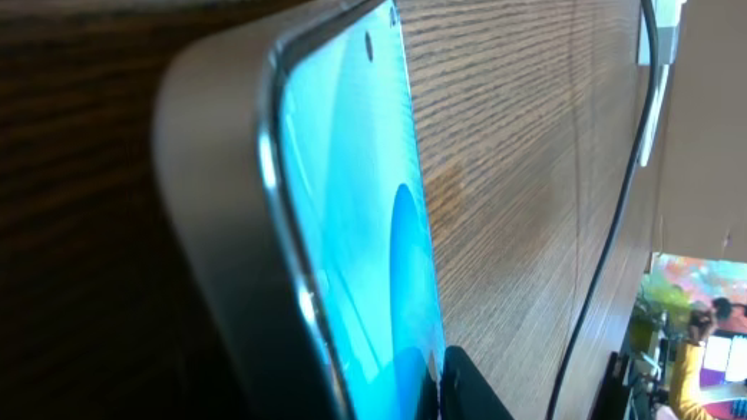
Question: The phone, relative to the gripper: left side or right side?
Answer: Going by the photo, left.

Question: Based on the wrist camera, what up or down move of the end effector aligns it with the phone?
Answer: Moving 5.5 cm up aligns it.

